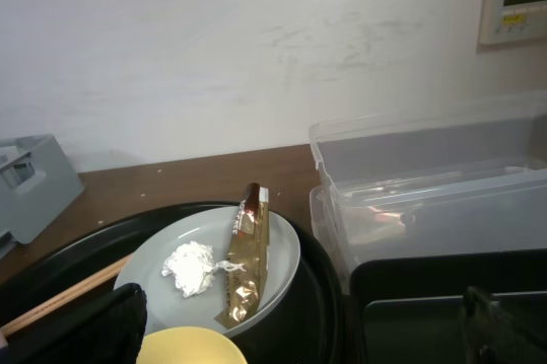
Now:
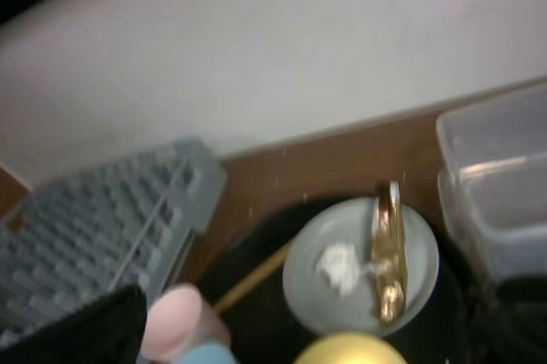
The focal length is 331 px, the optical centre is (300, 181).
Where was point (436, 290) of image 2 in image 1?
[295, 291]
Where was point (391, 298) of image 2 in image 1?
[242, 297]
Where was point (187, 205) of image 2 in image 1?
[10, 204]
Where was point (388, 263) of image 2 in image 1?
[246, 263]
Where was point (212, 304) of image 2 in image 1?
[0, 326]
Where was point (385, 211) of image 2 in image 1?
[250, 211]
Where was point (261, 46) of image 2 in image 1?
[150, 51]
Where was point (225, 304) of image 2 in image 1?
[21, 324]
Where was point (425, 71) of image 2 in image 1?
[309, 108]
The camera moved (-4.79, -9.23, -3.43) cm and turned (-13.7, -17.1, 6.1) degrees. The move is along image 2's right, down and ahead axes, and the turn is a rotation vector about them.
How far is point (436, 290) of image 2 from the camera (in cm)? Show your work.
Match in image 1: (295, 291)
Lens distortion: small
Without the rotation = (295, 291) rotated by (13.7, 17.1, -6.1) degrees = (402, 205)
Parallax in y = 205 − 290 = -85 px
Pixels from centre = 205 − 181 = 24 px
Depth = (focal length × move down − pixels from centre × move ahead) ÷ parallax = (331 × (-9.23) − 24 × (-3.43)) ÷ (-85) = (-3055.13 − (-82.32)) ÷ (-85) = -2972.81 ÷ (-85) = 35.0 cm
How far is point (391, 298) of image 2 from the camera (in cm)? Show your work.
Match in image 1: (242, 297)
Lens distortion: small
Without the rotation = (242, 297) rotated by (13.7, 17.1, -6.1) degrees = (350, 213)
Parallax in y = 213 − 298 = -85 px
Pixels from centre = 213 − 181 = 32 px
Depth = (focal length × move down − pixels from centre × move ahead) ÷ parallax = (331 × (-9.23) − 32 × (-3.43)) ÷ (-85) = (-3055.13 − (-109.76)) ÷ (-85) = -2945.37 ÷ (-85) = 34.7 cm
